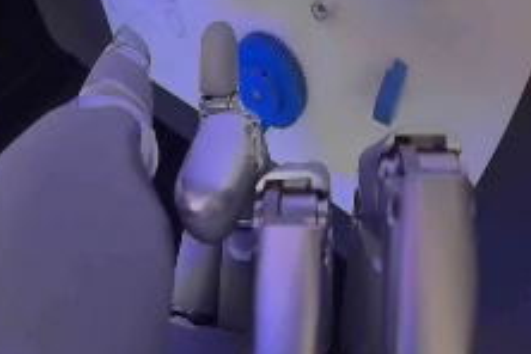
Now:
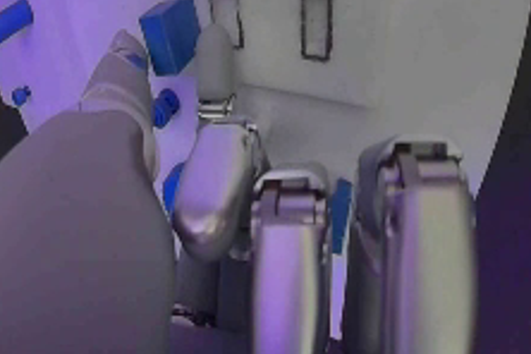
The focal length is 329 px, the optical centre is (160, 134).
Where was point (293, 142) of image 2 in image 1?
[358, 16]
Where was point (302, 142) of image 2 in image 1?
[366, 18]
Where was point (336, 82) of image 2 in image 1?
out of view
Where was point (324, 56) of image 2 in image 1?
out of view
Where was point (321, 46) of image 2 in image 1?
out of view
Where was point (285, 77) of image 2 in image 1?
out of view
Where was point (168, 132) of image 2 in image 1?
out of view
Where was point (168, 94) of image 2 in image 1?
out of view
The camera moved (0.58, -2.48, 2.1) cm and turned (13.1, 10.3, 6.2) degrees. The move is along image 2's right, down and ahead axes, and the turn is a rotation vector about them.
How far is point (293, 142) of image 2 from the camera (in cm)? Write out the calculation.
In image 1: (358, 16)
Lens distortion: too large to triangulate
Depth by eye ~ 15.5 cm
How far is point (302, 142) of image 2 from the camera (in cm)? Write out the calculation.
In image 1: (366, 18)
Lens distortion: too large to triangulate
Depth by eye ~ 15.1 cm
